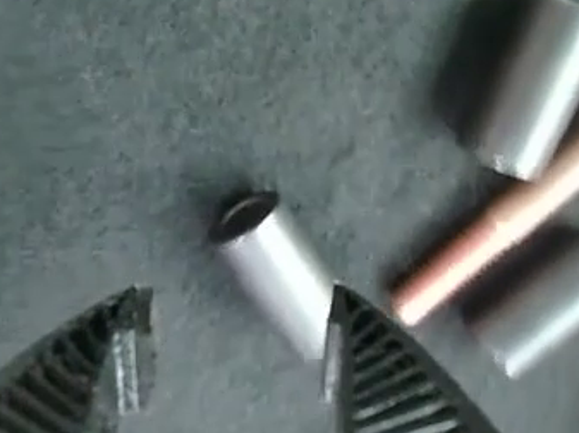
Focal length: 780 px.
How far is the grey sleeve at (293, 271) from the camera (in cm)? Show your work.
Real size ≈ 1.7 cm
Edge pixels: (251, 299), (317, 256)
Size in the image = √((317 − 251)² + (299 − 256)²) = 79 px
Distance = focal length × real size / size in the image = 780 × 1.7 / 79 = 16.8 cm
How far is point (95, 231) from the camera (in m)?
0.172
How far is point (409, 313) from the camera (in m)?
0.184
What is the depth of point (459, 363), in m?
0.199
